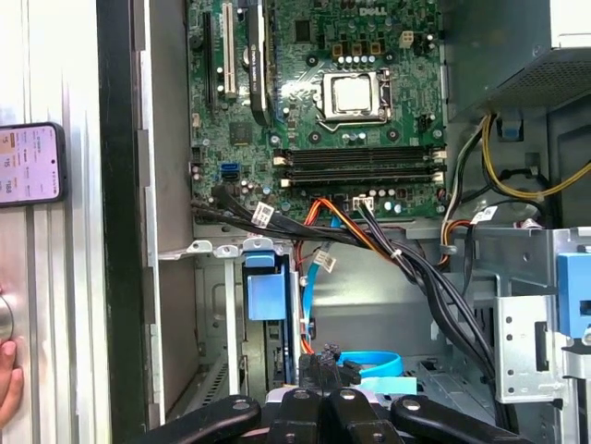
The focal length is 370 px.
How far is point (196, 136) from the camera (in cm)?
35.2
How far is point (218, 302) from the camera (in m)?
0.366
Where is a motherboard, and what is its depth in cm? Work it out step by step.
Pixel: (323, 93)
Opposite edges: (190, 110), (441, 110)
Size in pixels = 441 − 190 = 251 px
Actual size ≈ 24.4 cm
Depth = focal length × actual size ÷ size in pixels = 370 × 24.4 ÷ 251 = 36.0 cm
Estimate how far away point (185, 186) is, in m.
0.335
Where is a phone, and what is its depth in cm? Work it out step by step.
Pixel: (30, 164)
Opposite edges: (29, 124), (34, 203)
Size in pixels = √((34 − 29)² + (203 − 124)²) = 79 px
Actual size ≈ 7.9 cm
Depth = focal length × actual size ÷ size in pixels = 370 × 7.9 ÷ 79 = 37.0 cm
